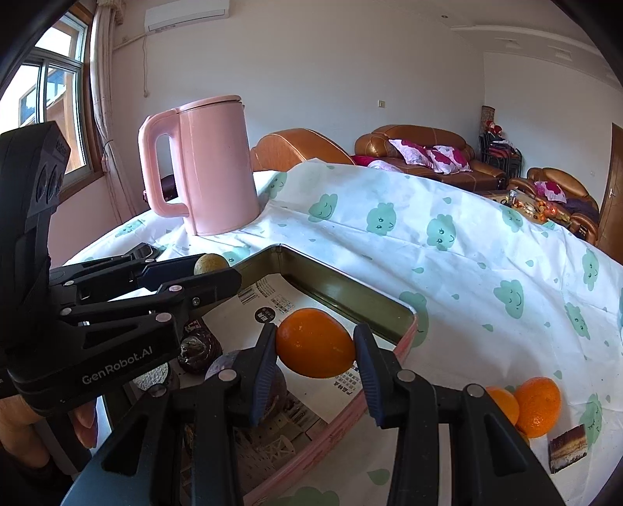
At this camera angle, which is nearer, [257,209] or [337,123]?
[257,209]

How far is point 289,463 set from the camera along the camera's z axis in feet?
0.255

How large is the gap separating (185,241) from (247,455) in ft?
1.045

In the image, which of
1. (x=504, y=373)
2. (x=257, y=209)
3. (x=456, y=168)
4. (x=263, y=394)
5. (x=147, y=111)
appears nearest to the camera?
(x=263, y=394)

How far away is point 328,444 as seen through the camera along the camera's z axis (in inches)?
3.89

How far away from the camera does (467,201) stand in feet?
0.963

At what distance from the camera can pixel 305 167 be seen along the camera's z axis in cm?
41.0

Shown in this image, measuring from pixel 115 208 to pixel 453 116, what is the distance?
4.354 metres

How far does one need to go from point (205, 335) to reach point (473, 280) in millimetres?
283

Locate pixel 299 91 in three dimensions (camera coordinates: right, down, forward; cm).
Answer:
(-15.2, -176.0, 190.6)

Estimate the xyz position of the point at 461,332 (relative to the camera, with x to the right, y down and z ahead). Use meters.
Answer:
(0.132, 0.058, 0.180)

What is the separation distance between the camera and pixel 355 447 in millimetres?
116

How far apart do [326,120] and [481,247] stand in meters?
2.441

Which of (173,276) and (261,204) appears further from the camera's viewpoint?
(261,204)

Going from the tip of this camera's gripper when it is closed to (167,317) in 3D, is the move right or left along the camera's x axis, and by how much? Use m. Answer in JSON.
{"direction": "left", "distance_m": 0.059}

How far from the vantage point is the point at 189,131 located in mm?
264

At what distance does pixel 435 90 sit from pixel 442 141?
873mm

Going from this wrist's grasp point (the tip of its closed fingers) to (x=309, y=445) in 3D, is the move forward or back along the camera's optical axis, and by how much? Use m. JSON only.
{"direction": "back", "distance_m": 0.043}

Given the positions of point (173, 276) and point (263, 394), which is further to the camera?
point (173, 276)

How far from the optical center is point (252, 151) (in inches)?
65.25

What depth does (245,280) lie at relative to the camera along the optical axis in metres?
0.219

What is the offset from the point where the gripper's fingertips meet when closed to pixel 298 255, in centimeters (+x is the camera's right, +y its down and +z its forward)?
(-1.6, -4.8, 8.7)

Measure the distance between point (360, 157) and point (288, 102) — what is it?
118.5 cm

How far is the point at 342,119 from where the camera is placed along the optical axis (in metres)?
2.230

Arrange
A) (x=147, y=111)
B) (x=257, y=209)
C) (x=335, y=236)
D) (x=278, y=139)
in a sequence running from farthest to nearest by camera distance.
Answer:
(x=147, y=111)
(x=278, y=139)
(x=257, y=209)
(x=335, y=236)

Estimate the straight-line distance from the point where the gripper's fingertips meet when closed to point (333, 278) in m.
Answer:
0.075

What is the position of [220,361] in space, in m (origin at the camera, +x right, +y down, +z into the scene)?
(-0.055, 0.054, 0.124)
